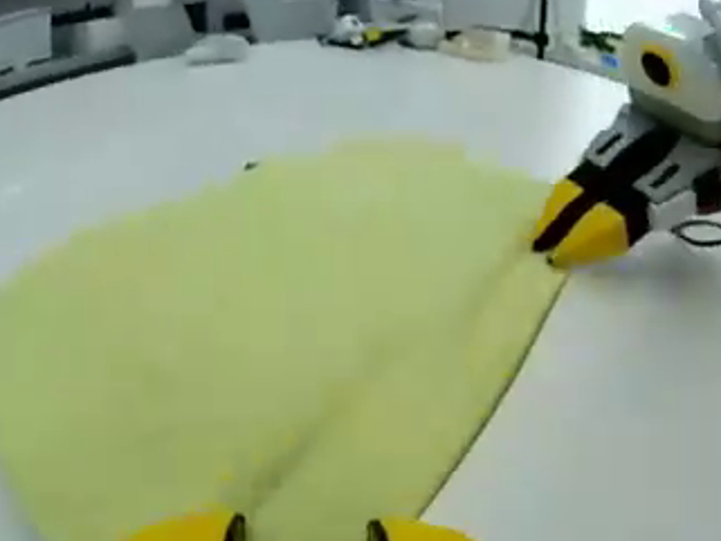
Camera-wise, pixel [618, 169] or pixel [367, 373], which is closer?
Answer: pixel [367, 373]
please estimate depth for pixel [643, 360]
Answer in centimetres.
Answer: 19.5
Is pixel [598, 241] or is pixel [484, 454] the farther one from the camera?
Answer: pixel [598, 241]
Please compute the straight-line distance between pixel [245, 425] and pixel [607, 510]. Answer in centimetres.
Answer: 12.5
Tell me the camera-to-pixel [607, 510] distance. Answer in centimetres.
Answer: 12.9
